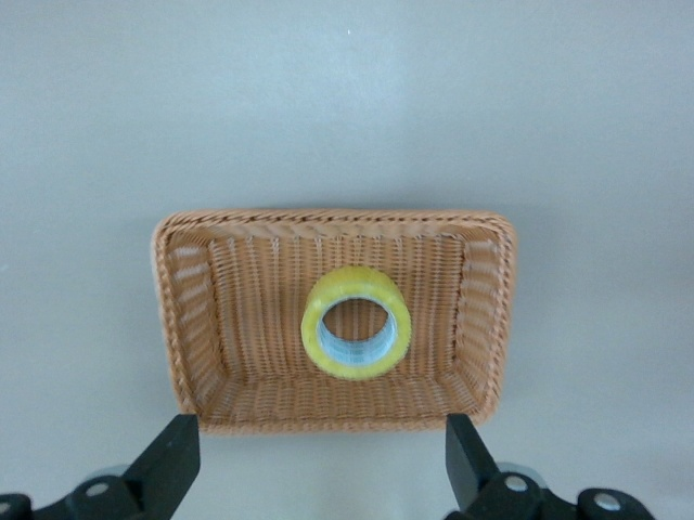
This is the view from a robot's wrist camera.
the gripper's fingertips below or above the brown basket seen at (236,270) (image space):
Below
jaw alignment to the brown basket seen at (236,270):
Left by 113 mm, up by 31 mm
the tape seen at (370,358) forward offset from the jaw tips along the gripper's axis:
284 mm
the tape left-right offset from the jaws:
Right by 31 mm
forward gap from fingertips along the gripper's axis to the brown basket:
293 mm
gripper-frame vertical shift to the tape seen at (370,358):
Down by 63 mm
